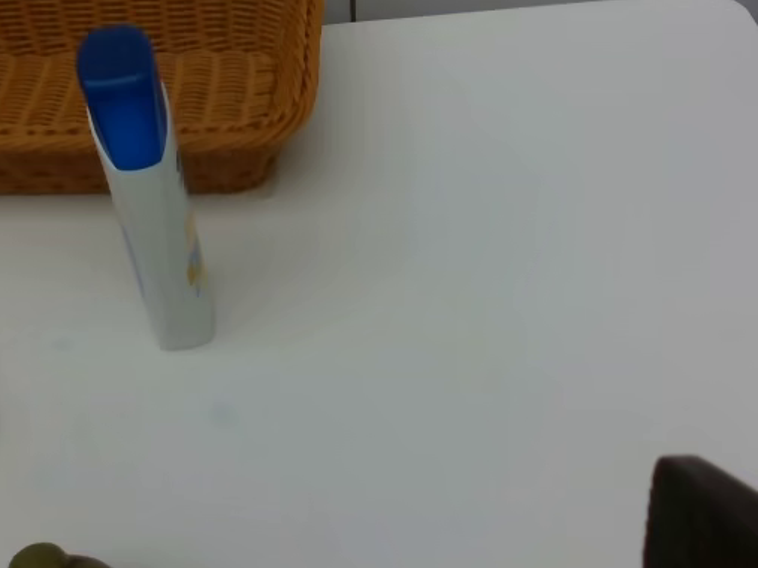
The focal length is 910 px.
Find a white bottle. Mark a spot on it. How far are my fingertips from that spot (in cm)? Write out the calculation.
Where the fingertips would meet: pixel (301, 501), depth ≈ 12.0 cm
White bottle: pixel (127, 108), depth ≈ 35.7 cm
Ahead = object depth - fingertip depth = 35.7 - 12.0 = 23.7 cm
Right of the fingertips ≈ -6.3 cm
Down from the fingertips ≈ -9.5 cm
Straight-line distance = √(ahead² + right² + down²) = √(23.7² + (-6.3)² + (-9.5)²) = 26.3 cm
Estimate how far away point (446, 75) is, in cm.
61.0
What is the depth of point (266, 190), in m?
0.545
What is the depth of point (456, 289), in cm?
48.4
